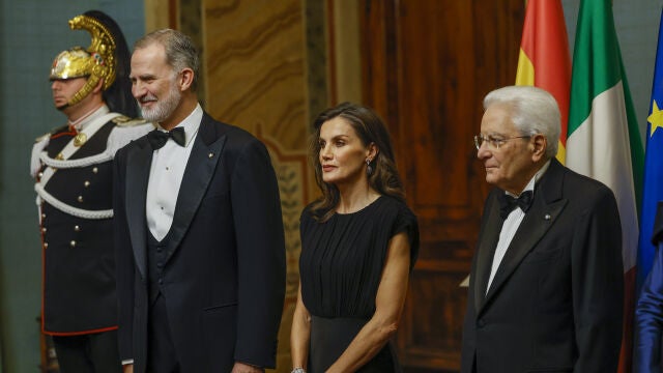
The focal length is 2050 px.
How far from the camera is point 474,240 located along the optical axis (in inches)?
430

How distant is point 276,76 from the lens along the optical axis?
452 inches

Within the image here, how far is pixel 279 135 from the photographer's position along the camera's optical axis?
11523 mm

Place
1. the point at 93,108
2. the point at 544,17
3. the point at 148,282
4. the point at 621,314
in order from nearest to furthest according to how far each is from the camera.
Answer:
the point at 621,314 → the point at 148,282 → the point at 544,17 → the point at 93,108

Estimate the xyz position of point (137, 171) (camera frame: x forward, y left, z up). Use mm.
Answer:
(5945, 564, 44)

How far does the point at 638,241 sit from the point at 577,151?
0.46 m

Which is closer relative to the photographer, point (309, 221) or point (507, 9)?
point (309, 221)

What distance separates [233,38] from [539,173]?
6030mm

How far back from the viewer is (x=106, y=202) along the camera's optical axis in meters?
8.41

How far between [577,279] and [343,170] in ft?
3.95

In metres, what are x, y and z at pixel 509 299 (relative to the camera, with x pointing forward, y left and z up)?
(5.06, -0.44, -0.28)

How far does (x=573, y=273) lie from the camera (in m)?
4.88

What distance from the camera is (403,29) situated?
37.5 ft

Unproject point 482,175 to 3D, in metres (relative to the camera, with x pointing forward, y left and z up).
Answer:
(10.77, -0.79, 0.06)

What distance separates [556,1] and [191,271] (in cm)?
219

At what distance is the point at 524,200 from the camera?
518 cm

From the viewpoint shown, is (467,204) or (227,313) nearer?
(227,313)

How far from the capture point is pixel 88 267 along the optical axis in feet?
27.5

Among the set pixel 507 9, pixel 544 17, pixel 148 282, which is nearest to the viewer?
pixel 148 282

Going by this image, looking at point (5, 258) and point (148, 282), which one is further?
point (5, 258)

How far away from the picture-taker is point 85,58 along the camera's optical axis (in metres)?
8.70

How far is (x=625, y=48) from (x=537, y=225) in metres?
3.65

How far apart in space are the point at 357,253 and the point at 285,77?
5843mm
